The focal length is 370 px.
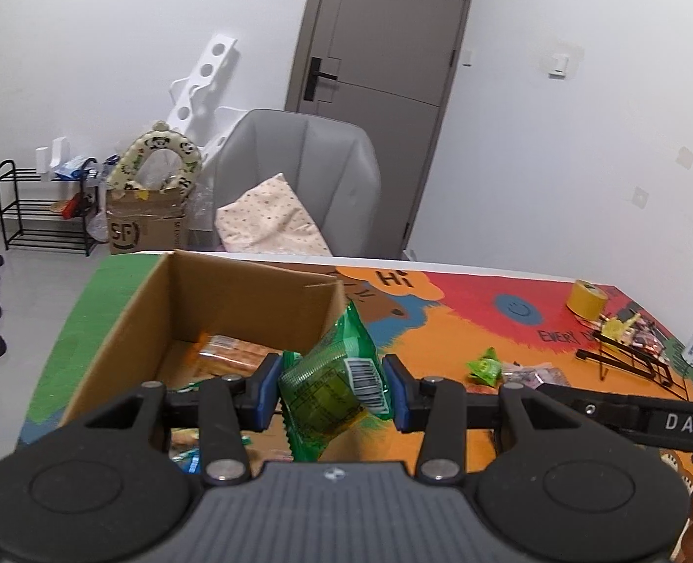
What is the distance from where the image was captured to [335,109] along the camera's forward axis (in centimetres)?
177.8

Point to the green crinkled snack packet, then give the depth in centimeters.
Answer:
(332, 384), 12.7 centimeters

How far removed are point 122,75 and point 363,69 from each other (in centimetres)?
125.4

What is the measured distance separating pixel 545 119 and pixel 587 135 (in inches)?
9.47

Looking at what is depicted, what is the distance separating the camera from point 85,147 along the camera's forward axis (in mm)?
1490

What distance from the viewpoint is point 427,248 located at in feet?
6.734

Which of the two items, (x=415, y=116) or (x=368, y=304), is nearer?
(x=368, y=304)

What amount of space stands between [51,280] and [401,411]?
195.4cm

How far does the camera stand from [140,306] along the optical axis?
0.238 m

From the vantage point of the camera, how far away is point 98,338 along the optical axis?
311 millimetres

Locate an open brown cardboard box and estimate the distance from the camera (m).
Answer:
[244,301], 0.319 m

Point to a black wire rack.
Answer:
(627, 360)

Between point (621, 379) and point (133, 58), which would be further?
point (133, 58)

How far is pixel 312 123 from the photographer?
1043 millimetres

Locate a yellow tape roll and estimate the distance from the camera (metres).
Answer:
(588, 296), 0.584 metres

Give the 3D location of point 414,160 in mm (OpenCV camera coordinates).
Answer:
(397, -702, 2025)

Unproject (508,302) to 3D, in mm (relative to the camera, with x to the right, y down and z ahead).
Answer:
(277, 36, 584)

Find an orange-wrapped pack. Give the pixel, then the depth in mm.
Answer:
(234,352), 303 mm

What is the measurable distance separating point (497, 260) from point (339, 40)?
1.324 meters

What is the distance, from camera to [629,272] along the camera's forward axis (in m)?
0.839

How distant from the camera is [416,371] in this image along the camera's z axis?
1.280 ft

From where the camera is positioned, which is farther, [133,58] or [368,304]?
[133,58]

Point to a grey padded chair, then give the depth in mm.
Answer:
(308, 178), 1058 mm
